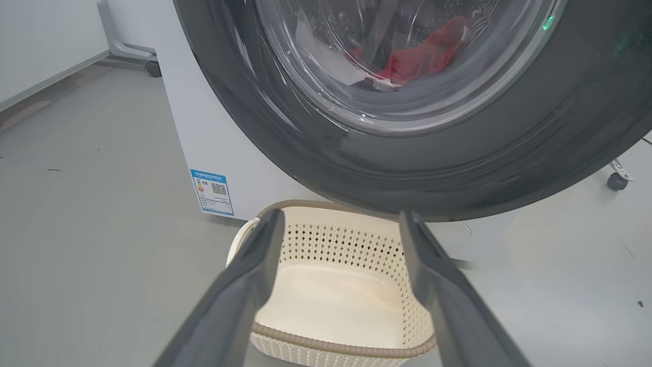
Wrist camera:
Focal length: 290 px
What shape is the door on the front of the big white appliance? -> The door is round.
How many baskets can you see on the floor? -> There is one basket.
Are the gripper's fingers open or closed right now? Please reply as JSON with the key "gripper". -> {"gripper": "open"}
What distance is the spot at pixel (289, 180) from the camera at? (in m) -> 0.469 metres.
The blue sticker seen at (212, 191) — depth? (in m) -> 0.520 metres.
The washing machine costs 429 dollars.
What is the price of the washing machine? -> The washing machine costs 429 dollars.
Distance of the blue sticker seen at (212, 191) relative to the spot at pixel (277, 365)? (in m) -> 0.301 metres.
